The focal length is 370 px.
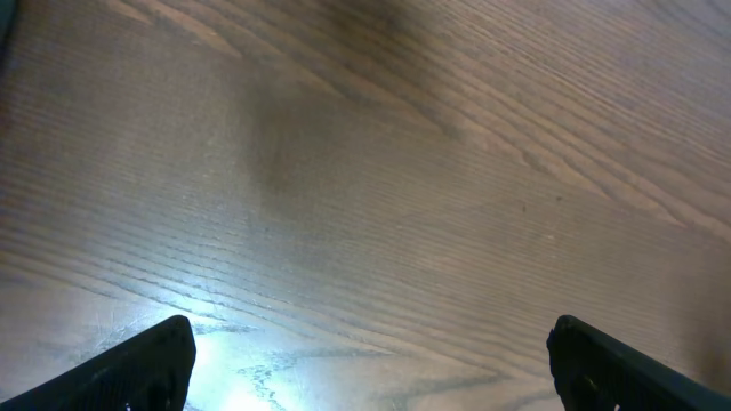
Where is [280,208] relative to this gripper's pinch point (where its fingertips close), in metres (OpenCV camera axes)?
(-0.062, -0.032, 0.170)

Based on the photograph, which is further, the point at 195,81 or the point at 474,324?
the point at 474,324

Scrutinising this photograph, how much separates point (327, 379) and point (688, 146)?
42.8cm

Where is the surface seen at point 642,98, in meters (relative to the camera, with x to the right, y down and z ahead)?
(0.273, -0.107, 0.365)

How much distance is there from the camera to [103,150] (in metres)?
0.232

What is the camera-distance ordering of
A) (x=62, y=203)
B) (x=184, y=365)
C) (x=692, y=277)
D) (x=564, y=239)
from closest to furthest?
(x=184, y=365) → (x=62, y=203) → (x=564, y=239) → (x=692, y=277)

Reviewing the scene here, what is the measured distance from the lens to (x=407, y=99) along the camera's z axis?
11.48 inches

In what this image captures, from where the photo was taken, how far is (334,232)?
27.6 cm

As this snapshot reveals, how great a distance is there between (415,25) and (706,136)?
0.348m

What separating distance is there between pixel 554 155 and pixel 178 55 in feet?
1.025

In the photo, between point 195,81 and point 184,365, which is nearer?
point 184,365

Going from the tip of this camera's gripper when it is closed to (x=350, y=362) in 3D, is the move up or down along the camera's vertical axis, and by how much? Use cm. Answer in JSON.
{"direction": "down", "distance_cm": 8.5}

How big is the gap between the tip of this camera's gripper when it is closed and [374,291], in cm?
19.4

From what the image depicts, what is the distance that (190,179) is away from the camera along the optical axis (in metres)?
0.247

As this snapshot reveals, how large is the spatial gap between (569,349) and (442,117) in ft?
0.788

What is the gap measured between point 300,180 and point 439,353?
0.179 m

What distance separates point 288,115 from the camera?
266mm

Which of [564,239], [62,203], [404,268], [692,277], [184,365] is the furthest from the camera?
[692,277]

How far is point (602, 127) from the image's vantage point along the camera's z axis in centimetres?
35.0

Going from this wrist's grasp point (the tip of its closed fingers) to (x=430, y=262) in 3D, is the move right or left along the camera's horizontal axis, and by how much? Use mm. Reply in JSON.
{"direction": "right", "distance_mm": 51}

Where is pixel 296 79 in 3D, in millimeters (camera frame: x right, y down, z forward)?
(-52, -92, 267)

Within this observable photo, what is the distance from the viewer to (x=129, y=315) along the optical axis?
0.237 meters

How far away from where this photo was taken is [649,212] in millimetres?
369

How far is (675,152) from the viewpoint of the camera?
0.379 meters

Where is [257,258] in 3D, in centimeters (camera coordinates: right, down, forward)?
(-7.8, 3.7, 26.1)

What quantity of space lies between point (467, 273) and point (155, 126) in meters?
0.257

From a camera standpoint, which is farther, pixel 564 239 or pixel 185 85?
pixel 564 239
